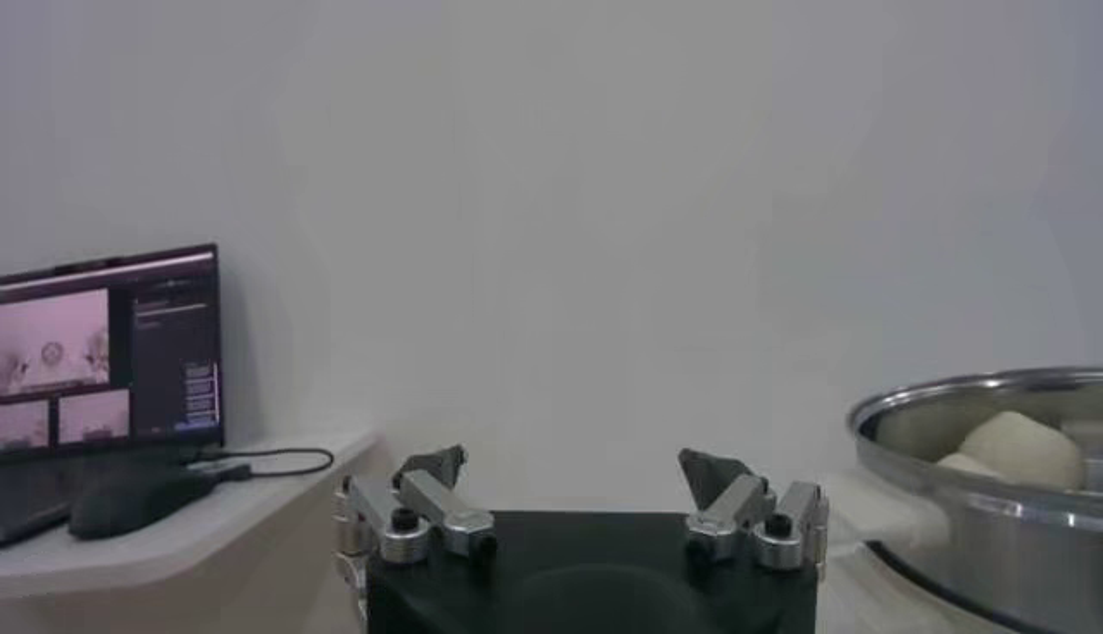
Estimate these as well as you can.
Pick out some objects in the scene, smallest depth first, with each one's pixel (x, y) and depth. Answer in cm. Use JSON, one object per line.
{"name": "stainless steel pot", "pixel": [1028, 557], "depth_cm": 27.0}
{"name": "black computer mouse", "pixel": [131, 500], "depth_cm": 44.3}
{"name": "black laptop", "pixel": [111, 366], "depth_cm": 71.6}

